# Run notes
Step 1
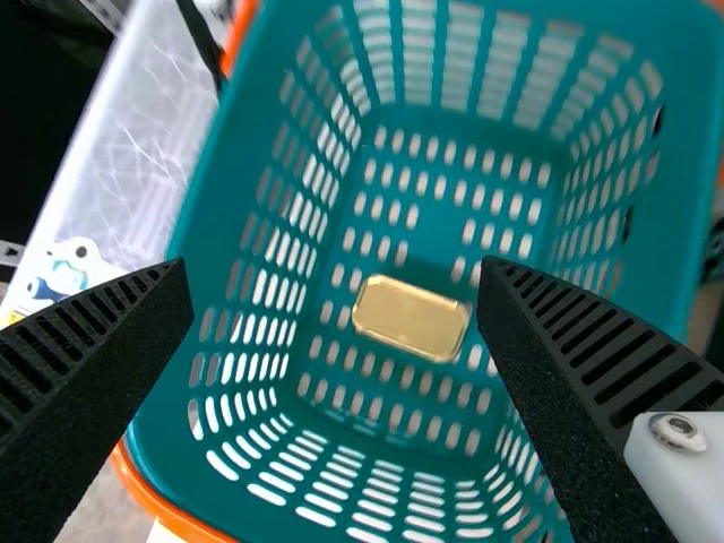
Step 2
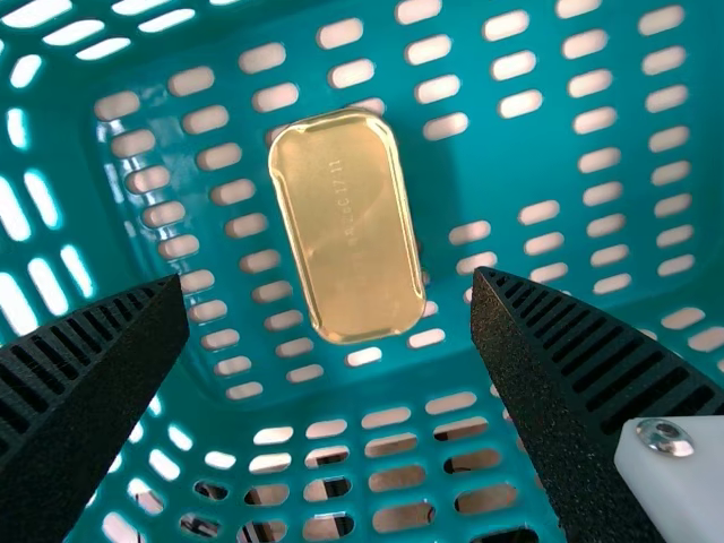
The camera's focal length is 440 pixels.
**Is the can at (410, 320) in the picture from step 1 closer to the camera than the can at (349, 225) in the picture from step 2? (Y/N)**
N.

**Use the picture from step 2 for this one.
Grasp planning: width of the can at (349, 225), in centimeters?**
~4.8 cm.

